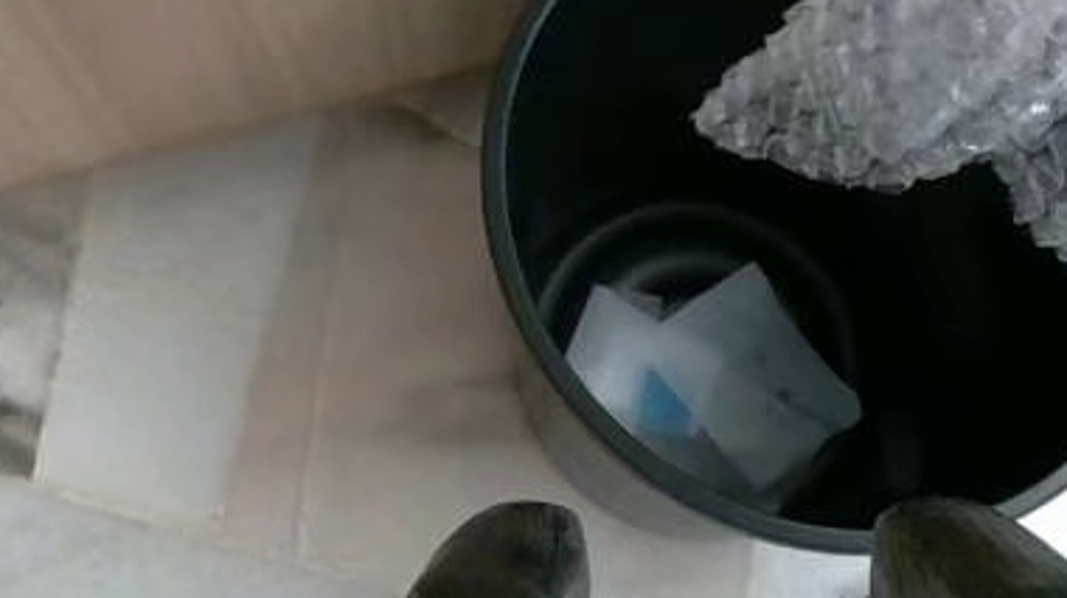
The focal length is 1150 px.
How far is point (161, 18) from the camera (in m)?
0.49
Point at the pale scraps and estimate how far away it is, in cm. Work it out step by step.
Pixel: (703, 371)
Edge pixels: (622, 285), (815, 460)
Apparent size = sqrt((815 - 622)**2 + (460 - 285)**2) = 261 px
True size ~ 16.2 cm
Depth = focal length * true size / apparent size = 1150 * 16.2 / 261 = 71.4 cm
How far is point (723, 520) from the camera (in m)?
0.41
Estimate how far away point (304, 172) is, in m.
0.70
